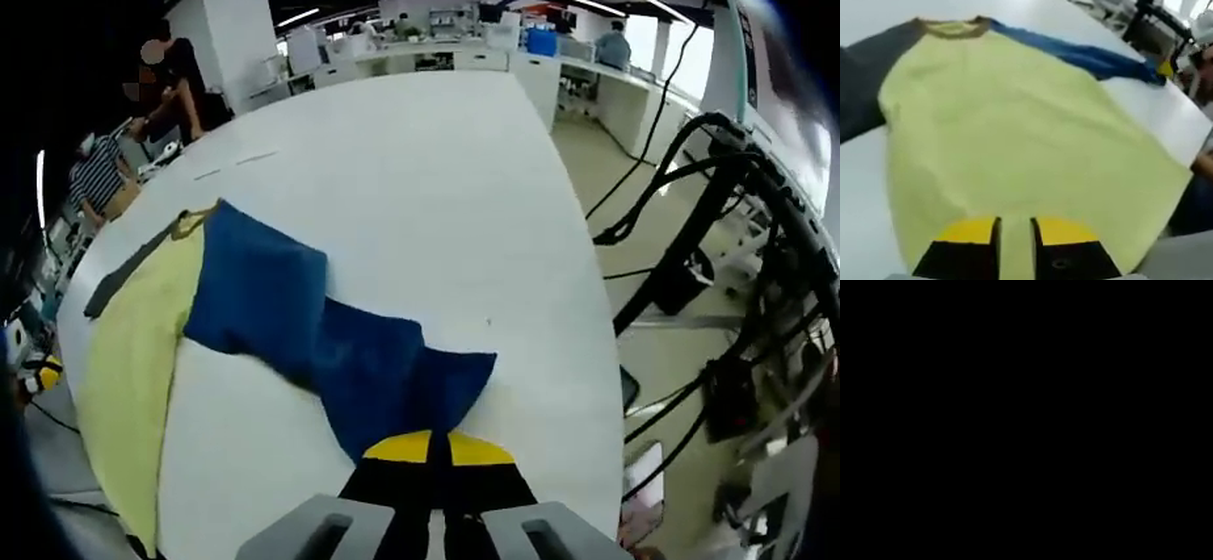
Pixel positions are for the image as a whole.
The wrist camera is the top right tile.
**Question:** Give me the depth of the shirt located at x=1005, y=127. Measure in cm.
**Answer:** 26.4 cm

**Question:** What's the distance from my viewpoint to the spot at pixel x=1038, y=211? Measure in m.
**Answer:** 0.213 m

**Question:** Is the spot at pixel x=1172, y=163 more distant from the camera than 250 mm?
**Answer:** yes

